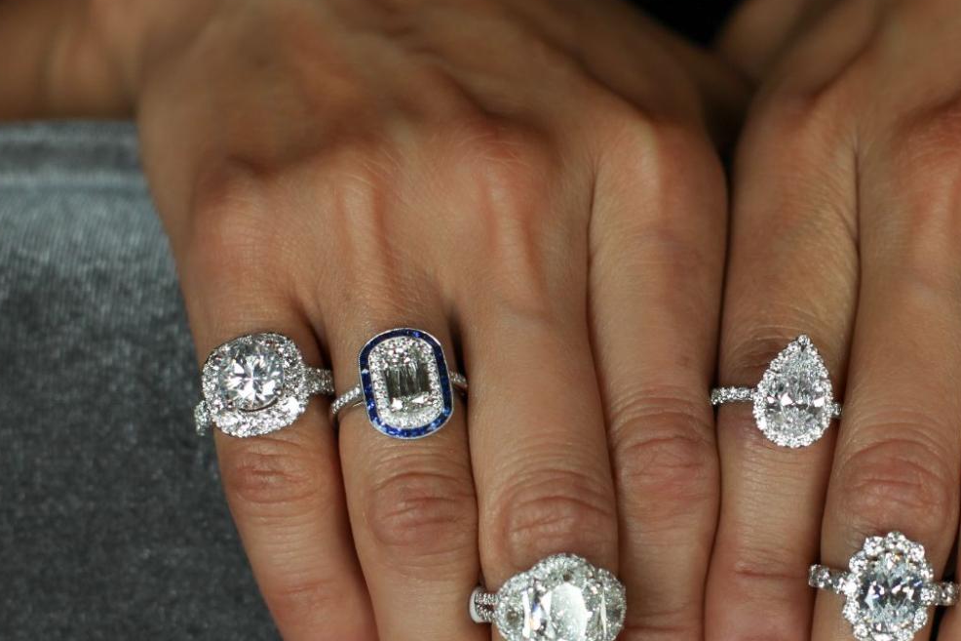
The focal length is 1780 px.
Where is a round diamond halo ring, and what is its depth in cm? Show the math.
Position in the image: (256, 385)
Endpoints: (196, 407), (326, 368)
Size in the image = √((326 − 196)² + (407 − 368)²) = 136 px
Actual size ≈ 1.9 cm
Distance from the camera = focal length × actual size / size in the image = 1780 × 1.9 / 136 = 24.9 cm
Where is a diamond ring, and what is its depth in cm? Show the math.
Position in the image: (555, 610)
Endpoints: (471, 612), (627, 606)
Size in the image = √((627 − 471)² + (612 − 606)²) = 156 px
Actual size ≈ 2.1 cm
Distance from the camera = focal length × actual size / size in the image = 1780 × 2.1 / 156 = 24.0 cm
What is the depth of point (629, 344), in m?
0.261
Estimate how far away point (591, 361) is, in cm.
26.0
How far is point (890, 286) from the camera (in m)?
0.264
